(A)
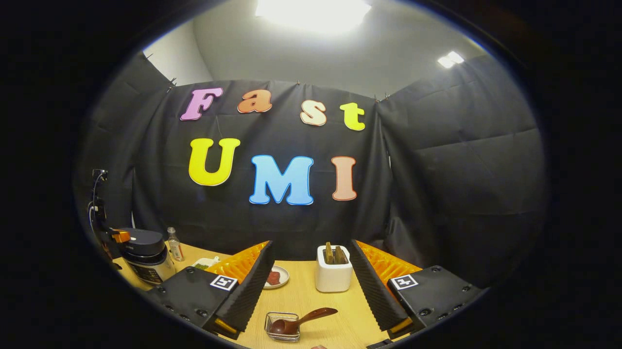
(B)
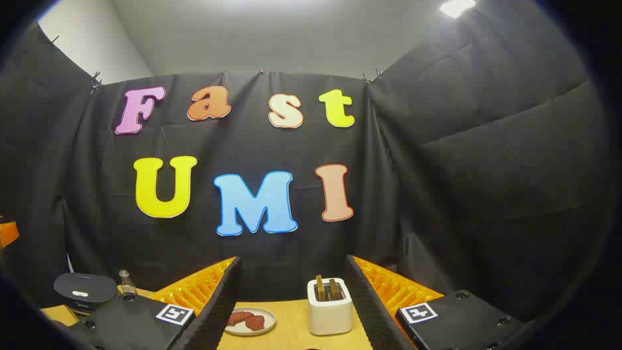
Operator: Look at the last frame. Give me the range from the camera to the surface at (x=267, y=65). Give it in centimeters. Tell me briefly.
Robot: 268.2cm from the camera.
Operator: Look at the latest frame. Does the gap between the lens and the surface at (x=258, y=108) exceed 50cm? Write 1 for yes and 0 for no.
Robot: 1
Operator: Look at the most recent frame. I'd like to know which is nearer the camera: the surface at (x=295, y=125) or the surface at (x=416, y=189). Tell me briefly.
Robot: The surface at (x=416, y=189), it seems.
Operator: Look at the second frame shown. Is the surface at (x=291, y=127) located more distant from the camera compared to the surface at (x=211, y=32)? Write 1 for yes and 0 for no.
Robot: 0
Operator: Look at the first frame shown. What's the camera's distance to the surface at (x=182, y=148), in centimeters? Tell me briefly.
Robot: Close to 74.8cm.
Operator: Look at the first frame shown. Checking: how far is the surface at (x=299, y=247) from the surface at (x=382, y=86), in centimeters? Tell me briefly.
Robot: Around 258.1cm, point to point.
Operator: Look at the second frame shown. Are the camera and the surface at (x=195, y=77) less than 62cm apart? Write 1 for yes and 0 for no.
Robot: 0
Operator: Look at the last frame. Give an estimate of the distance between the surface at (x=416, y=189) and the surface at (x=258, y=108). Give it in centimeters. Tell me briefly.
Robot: ~99.1cm
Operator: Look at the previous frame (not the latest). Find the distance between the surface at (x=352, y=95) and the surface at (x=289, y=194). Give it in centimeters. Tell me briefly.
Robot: Roughly 117.9cm.
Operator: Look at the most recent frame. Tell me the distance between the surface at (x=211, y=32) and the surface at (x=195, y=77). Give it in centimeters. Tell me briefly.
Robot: Roughly 163.7cm.
